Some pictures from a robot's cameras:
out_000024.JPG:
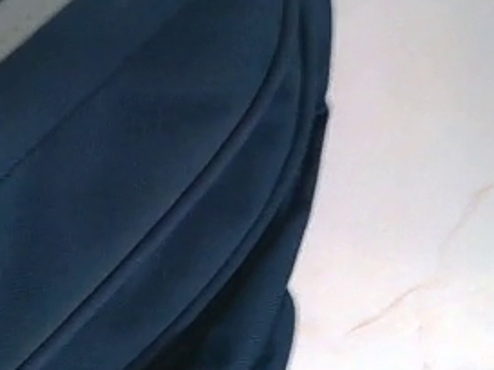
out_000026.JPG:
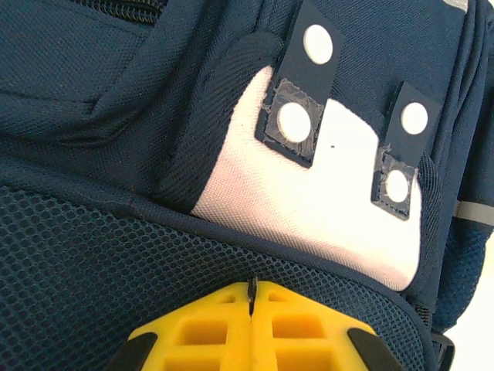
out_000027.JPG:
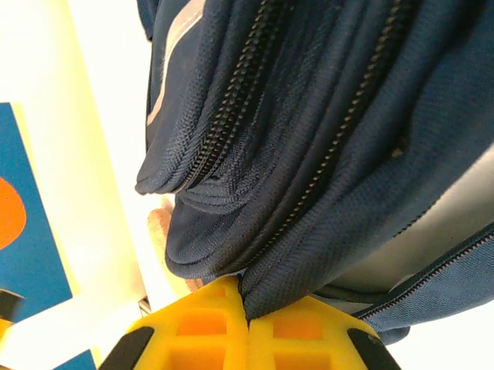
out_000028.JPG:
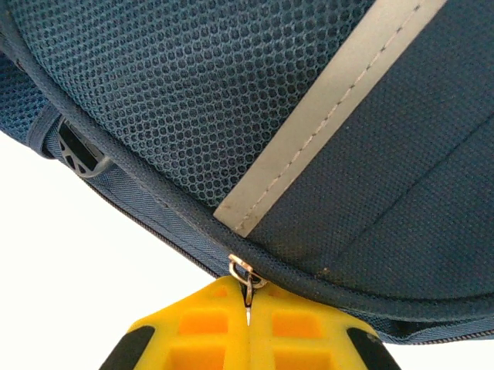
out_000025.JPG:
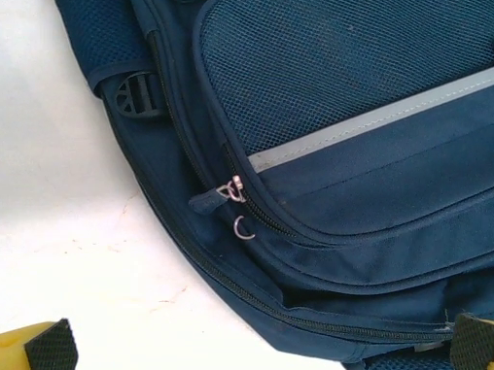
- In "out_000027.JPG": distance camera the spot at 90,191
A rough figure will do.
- 65 cm
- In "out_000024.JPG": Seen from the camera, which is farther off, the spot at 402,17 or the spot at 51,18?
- the spot at 402,17
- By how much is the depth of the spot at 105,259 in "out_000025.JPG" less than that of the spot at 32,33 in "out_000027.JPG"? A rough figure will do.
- 34 cm
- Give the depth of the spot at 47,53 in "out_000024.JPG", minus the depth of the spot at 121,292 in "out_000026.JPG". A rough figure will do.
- 7 cm
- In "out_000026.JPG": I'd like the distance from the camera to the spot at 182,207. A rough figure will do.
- 8 cm
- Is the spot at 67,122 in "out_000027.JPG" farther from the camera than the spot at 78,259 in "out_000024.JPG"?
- yep
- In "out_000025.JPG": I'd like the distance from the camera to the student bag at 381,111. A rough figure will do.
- 20 cm
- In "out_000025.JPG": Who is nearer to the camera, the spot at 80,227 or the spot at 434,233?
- the spot at 434,233
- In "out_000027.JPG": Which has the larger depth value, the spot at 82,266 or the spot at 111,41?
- the spot at 82,266
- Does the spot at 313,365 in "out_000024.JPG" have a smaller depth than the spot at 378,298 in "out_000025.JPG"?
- nope
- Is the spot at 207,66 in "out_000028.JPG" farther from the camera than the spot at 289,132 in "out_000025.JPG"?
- nope
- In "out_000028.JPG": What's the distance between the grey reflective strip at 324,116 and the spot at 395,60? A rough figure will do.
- 2 cm
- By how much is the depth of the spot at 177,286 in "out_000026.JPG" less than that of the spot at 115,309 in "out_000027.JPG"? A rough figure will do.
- 61 cm
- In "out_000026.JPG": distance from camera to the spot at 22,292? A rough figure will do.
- 7 cm
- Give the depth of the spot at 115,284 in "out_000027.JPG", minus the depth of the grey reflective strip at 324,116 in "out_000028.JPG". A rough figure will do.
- 62 cm
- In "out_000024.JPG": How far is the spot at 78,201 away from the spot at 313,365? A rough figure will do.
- 16 cm
